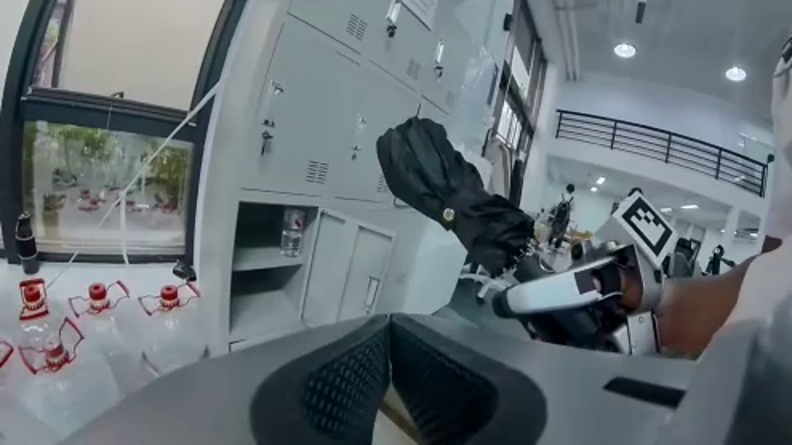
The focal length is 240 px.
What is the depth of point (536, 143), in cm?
519.1
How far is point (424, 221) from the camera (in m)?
1.21
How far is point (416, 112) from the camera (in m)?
0.94
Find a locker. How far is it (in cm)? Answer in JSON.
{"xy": [303, 124], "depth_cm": 62.4}
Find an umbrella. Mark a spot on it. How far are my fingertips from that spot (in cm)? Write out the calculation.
Where the fingertips would meet: pixel (398, 312), depth: about 11.0 cm
Umbrella: pixel (428, 175), depth: about 25.8 cm
Ahead = object depth - fingertip depth = 25.8 - 11.0 = 14.8 cm
Right of the fingertips: about 4.2 cm
Down from the fingertips: about -8.2 cm
Total distance = sqrt(ahead^2 + right^2 + down^2) = sqrt(14.8^2 + 4.2^2 + (-8.2)^2) = 17.4 cm
